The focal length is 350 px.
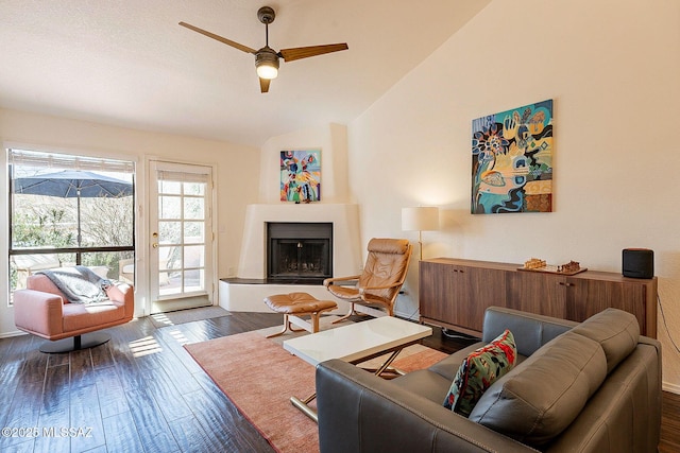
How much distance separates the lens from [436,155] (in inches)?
155

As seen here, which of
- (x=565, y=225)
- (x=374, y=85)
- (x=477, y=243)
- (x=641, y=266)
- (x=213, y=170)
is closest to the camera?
(x=641, y=266)

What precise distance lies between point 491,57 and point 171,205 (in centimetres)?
420

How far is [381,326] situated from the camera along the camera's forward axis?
8.85 ft

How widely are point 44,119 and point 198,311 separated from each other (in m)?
2.79

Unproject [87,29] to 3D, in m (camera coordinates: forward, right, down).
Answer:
(2.68, -1.96, -1.53)

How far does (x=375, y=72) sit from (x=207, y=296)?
12.3 feet

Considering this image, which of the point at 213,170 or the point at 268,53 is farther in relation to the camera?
the point at 213,170

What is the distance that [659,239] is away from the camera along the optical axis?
2.46m

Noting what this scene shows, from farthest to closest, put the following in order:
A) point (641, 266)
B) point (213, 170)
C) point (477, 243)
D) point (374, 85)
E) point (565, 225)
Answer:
point (213, 170) → point (374, 85) → point (477, 243) → point (565, 225) → point (641, 266)

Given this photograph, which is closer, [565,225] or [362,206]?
[565,225]

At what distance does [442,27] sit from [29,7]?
136 inches

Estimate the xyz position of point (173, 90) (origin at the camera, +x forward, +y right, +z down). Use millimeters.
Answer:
(3652, -1754, -1434)

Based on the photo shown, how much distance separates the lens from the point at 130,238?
172 inches

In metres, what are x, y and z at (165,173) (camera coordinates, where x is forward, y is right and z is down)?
(4.59, -2.32, -0.70)

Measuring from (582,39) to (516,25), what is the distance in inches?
24.3

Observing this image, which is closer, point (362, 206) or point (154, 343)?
point (154, 343)

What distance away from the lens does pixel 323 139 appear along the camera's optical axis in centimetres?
498

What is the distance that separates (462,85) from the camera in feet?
11.9

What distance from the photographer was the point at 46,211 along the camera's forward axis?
3.87 meters

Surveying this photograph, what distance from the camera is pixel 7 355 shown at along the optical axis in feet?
10.2

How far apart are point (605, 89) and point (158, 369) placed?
4.16m

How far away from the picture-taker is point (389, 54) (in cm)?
371
